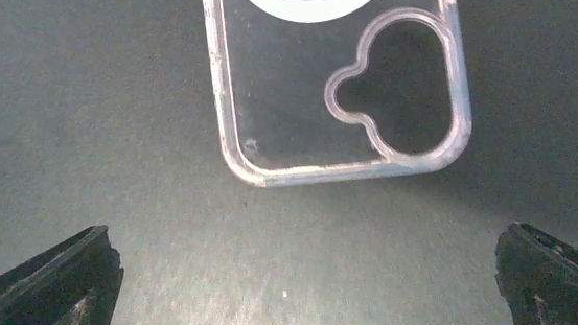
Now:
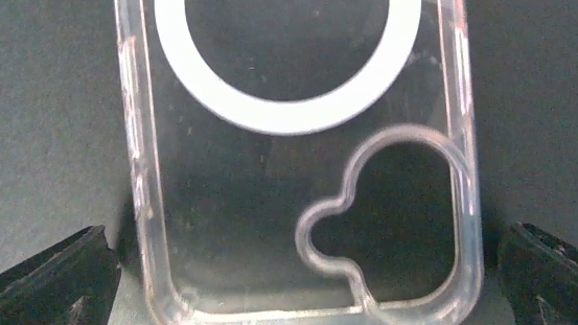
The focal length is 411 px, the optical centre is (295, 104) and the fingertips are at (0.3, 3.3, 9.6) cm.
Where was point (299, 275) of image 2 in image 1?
[330, 135]
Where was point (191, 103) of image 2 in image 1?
[249, 7]
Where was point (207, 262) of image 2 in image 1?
[262, 121]
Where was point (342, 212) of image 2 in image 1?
[357, 75]
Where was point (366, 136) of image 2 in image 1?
[373, 19]
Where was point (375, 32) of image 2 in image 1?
out of view
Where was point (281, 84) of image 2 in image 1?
out of view
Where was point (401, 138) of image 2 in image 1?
[400, 18]
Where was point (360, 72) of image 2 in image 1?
out of view
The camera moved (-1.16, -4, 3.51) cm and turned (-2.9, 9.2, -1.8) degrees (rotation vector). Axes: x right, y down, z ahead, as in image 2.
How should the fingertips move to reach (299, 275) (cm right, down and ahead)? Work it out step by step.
Same point in image 1: (330, 135)
Lens distortion: small
Corrected for the turn = (330, 135) rotated by (2.9, -9.2, 1.8) degrees = (263, 114)
Disparity in y = 114 - 275 = -161 px
Pixels from centre = 114 - 104 = 10 px
Depth = (focal length * move down - pixels from centre * move ahead) / disparity = (411 * (-4) - 10 * 3.51) / (-161) = (-1644 - 35.1) / (-161) = -1679.1 / (-161) = 10.4 cm
Right of the camera = (x - centre x) * depth / focal length = (299 - 295) * 10.4 / 411 = 0.1 cm
Down from the camera = (y - centre y) * depth / focal length = (275 - 104) * 10.4 / 411 = 4.3 cm
From the fingertips = (right, down, depth) - fingertips = (0.1, 4.3, 10.4) - (0.3, 3.3, 9.6) = (-0.2, 1.0, 0.8) cm
Between the fingers? maybe
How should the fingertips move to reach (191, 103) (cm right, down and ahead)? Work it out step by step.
Same point in image 1: (249, 7)
Lens distortion: small
Corrected for the turn = (249, 7) rotated by (2.9, -9.2, 1.8) degrees = (183, -21)
Disparity in y = -21 - 103 = -124 px
Pixels from centre = -21 - 104 = -125 px
Depth = (focal length * move down - pixels from centre * move ahead) / disparity = (411 * (-4) - (-125) * 3.51) / (-124) = (-1644 - (-438.75)) / (-124) = -1205.25 / (-124) = 9.7 cm
Right of the camera = (x - centre x) * depth / focal length = (191 - 295) * 9.7 / 411 = -2.5 cm
Down from the camera = (y - centre y) * depth / focal length = (103 - 104) * 9.7 / 411 = 0.0 cm
From the fingertips = (right, down, depth) - fingertips = (-2.5, 0.0, 9.7) - (0.3, 3.3, 9.6) = (-2.8, -3.3, 0.1) cm
Between the fingers? no
